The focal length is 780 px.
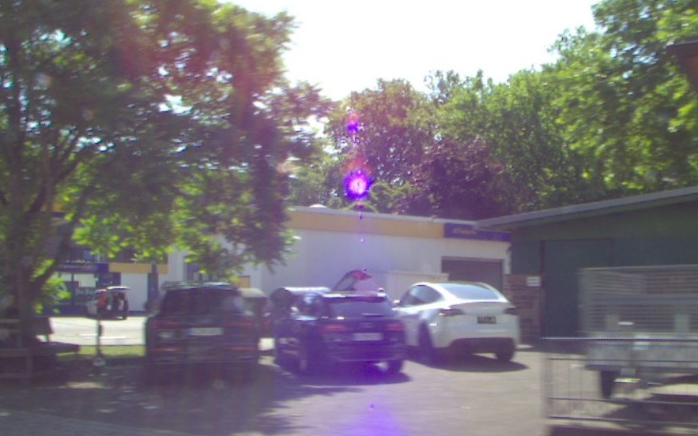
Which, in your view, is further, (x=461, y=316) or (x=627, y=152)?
(x=627, y=152)

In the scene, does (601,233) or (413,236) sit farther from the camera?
(413,236)

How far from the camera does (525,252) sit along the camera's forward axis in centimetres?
2175

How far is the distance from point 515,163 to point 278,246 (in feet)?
102

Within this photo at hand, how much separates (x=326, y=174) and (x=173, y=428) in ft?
165

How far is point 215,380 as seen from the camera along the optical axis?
12900mm

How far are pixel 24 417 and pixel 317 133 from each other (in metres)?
9.30

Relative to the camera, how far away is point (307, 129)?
55.8 feet

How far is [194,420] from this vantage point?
8.94 m

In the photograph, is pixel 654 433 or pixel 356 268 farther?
pixel 356 268

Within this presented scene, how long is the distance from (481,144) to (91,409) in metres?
33.3

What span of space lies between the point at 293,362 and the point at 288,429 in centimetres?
782

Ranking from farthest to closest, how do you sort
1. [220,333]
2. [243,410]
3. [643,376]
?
[220,333] > [243,410] > [643,376]

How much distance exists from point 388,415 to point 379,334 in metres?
4.06

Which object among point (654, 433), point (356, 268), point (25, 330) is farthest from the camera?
point (356, 268)

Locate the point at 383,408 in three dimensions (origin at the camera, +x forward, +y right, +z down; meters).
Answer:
(9.55, 0.44, 2.30)

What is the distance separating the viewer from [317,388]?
11864 mm

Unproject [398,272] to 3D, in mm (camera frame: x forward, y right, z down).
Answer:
(28731, 1851, 1983)

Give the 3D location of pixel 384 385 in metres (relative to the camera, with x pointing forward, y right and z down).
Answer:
(12.07, 0.56, 2.54)

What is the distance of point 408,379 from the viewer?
12917 millimetres

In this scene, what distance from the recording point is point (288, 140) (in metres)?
14.3

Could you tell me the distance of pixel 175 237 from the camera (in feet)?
60.6

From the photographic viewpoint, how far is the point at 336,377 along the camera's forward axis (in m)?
13.3
